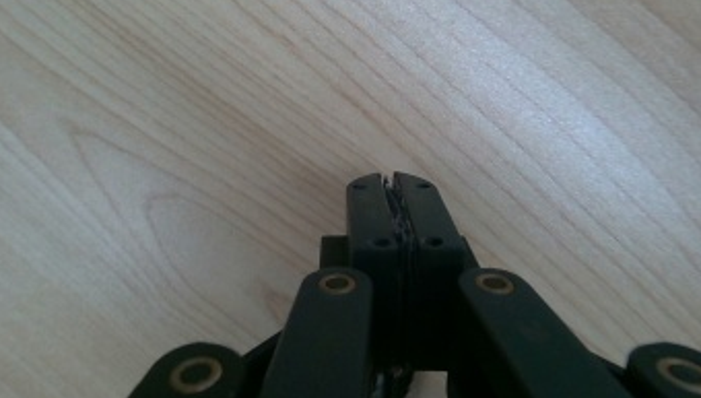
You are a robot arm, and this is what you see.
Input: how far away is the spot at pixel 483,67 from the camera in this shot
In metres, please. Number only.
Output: 0.113
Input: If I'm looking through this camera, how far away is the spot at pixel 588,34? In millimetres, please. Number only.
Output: 110
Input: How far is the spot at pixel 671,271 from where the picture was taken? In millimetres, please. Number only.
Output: 118
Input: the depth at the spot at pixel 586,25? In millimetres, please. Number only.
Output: 110
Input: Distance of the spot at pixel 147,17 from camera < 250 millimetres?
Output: yes
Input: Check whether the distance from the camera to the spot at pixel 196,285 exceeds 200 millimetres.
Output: no
